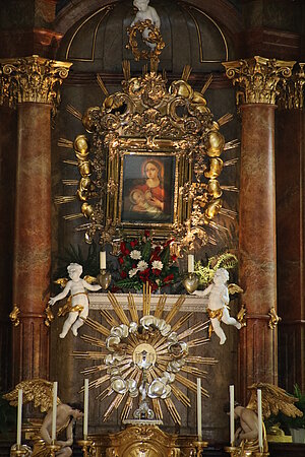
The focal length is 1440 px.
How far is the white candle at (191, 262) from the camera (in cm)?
1768.8
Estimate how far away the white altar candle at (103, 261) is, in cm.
1764.1
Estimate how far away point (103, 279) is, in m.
17.66
